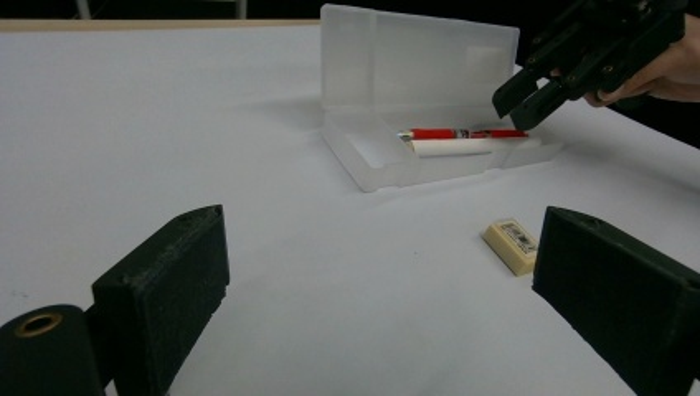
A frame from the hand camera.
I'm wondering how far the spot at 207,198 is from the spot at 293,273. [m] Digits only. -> 0.069
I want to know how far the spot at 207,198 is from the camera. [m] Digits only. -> 0.203
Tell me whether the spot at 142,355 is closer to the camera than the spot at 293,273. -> Yep.
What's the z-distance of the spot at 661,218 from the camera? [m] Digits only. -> 0.295
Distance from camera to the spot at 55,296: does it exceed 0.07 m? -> Yep.
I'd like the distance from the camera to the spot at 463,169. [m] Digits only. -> 0.272
